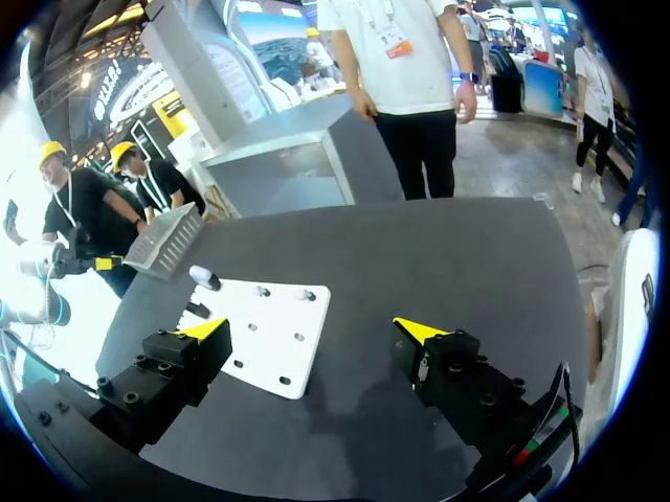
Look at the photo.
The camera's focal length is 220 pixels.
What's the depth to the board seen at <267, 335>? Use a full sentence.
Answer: The camera is separated from the board seen at <267, 335> by 11 inches.
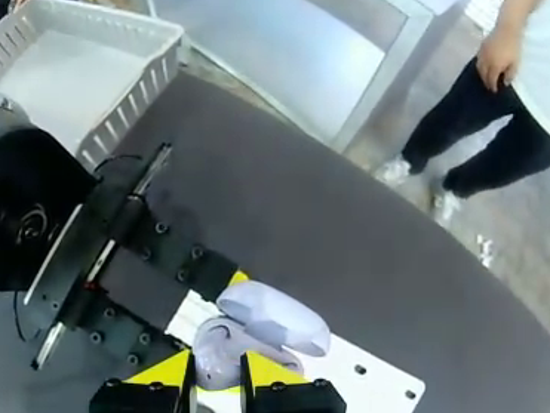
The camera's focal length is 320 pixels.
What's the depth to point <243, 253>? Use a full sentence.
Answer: The camera is separated from point <243, 253> by 12 inches.
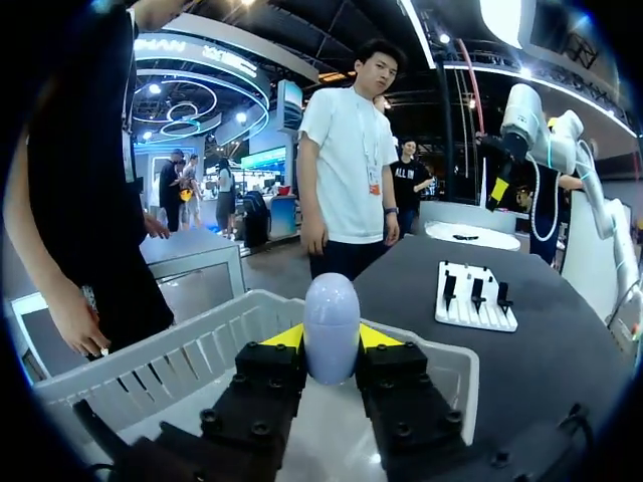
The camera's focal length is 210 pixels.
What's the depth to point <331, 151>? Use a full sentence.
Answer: The camera is separated from point <331, 151> by 28 inches.
